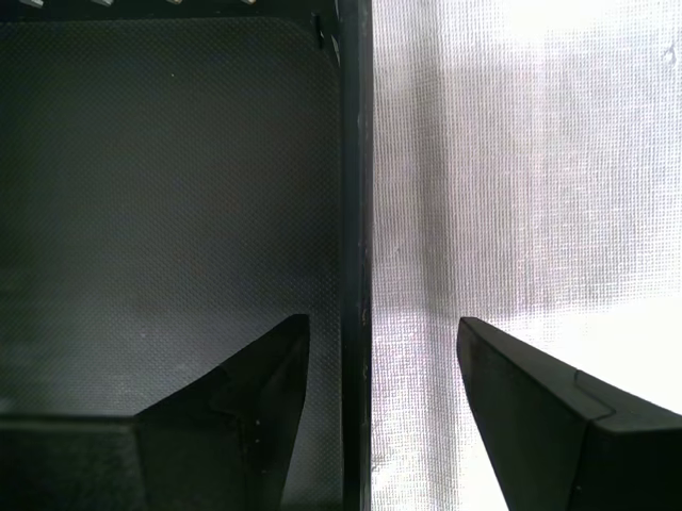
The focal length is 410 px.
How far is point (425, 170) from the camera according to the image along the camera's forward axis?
119 millimetres

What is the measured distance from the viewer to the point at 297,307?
12.5 centimetres

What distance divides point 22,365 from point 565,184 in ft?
0.577

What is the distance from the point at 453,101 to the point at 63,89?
0.113 metres

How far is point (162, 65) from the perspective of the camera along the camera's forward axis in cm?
11.7

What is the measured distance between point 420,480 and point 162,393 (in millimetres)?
87

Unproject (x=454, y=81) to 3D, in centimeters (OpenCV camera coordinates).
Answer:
(2.9, -4.9, 11.5)

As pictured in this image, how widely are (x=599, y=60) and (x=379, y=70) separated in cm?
6.0

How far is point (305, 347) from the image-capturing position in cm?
9.7

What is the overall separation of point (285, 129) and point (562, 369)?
0.092 meters

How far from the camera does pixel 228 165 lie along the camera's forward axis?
0.394ft

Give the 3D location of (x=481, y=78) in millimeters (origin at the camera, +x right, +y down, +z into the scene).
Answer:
(37, -50, 115)

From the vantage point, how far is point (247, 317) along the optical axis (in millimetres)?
126

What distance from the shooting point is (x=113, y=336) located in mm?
129

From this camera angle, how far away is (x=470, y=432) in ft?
0.422

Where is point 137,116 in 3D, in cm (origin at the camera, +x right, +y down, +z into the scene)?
(-6.1, -4.1, 11.9)

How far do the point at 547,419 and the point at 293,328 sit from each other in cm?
5.4

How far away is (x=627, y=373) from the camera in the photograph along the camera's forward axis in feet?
0.407
